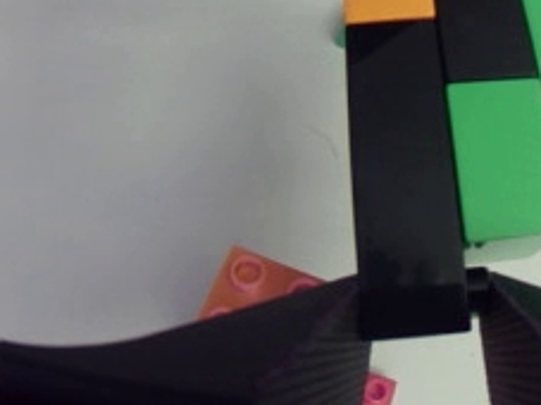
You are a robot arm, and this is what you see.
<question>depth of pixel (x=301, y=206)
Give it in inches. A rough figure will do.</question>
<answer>9 in or so.</answer>
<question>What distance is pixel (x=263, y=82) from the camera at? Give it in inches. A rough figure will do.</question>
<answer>Its depth is about 11 in.</answer>
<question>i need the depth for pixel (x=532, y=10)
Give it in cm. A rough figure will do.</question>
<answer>Roughly 11 cm from the viewpoint.</answer>
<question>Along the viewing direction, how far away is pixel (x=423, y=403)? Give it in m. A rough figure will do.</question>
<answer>Looks like 0.20 m.</answer>
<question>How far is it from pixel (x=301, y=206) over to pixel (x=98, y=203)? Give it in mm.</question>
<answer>89 mm</answer>
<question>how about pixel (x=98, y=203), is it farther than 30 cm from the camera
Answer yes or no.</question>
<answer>no</answer>
